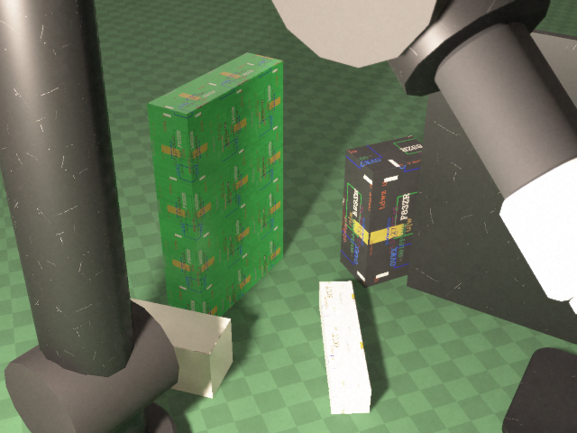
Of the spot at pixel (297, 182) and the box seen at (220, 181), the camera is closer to the box seen at (220, 181).
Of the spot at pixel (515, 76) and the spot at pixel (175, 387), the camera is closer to the spot at pixel (515, 76).
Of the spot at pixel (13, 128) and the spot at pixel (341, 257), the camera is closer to the spot at pixel (13, 128).
